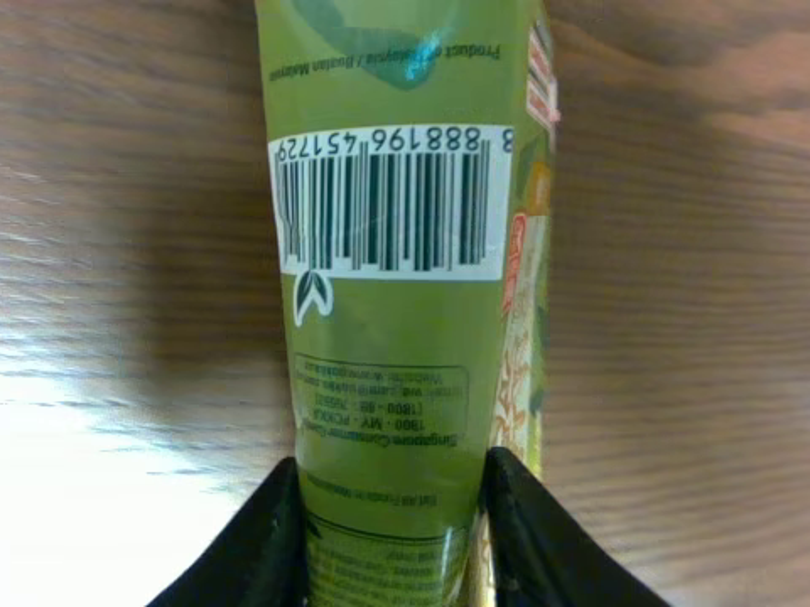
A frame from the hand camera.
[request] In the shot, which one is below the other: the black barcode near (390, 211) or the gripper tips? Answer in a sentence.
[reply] In the shot, the gripper tips are below the black barcode near (390, 211).
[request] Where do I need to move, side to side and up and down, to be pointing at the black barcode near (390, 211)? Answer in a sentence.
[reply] Aligning the claw with the black barcode near (390, 211) in the end effector's frame takes 0.0 inches to the right and 2.0 inches up.
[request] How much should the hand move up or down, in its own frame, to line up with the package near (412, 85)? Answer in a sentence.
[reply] In the eye-in-hand camera, the up/down gap between the gripper's aim and the package near (412, 85) is 2.6 inches up.
